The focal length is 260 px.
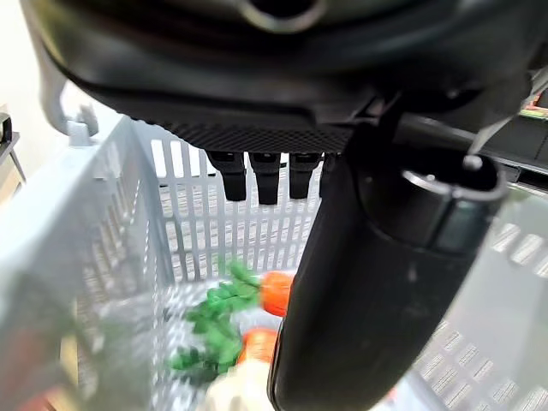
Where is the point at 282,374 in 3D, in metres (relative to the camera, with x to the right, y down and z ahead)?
(-0.002, 0.055, 0.091)

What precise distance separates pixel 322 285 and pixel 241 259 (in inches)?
10.46

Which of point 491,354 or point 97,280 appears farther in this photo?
point 491,354

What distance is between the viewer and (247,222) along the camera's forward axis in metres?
0.302

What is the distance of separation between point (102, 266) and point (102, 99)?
0.119 m

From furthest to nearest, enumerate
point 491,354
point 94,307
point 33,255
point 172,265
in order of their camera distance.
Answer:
point 172,265
point 491,354
point 94,307
point 33,255

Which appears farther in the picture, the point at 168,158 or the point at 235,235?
the point at 235,235

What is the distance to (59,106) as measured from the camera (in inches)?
5.08

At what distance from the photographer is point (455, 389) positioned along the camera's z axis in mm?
233

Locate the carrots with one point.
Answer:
(274, 296)

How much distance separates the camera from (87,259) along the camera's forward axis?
5.23 inches

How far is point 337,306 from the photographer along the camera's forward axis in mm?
66

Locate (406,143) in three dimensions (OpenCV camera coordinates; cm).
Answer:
(2.6, -1.6, 5.7)

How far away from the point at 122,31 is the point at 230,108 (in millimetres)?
23

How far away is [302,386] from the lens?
86mm

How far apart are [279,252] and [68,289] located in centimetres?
23.8

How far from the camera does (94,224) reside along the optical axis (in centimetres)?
14.1

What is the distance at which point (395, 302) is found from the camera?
0.198 feet
